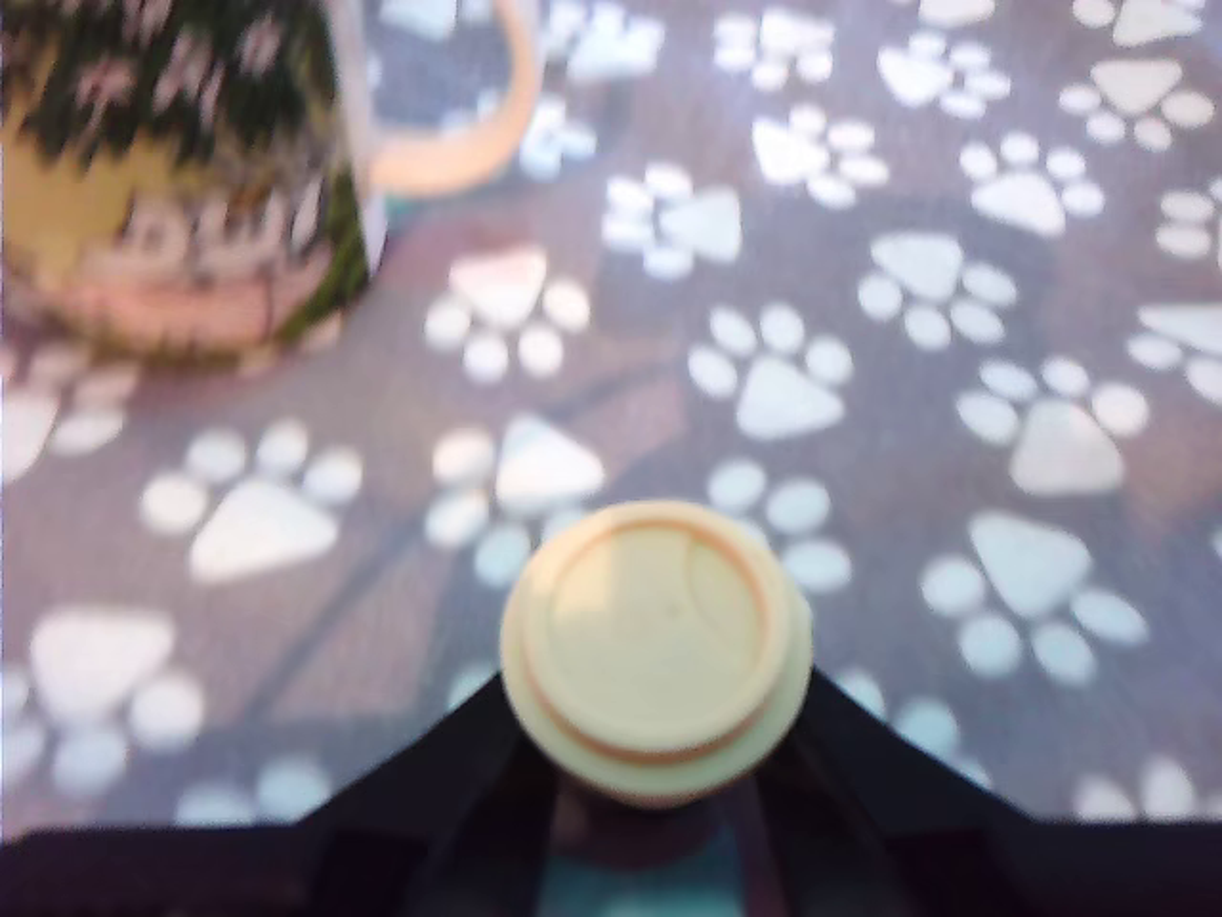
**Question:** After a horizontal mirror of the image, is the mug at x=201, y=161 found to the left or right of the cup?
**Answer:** right

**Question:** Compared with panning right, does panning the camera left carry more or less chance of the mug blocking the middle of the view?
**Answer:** more

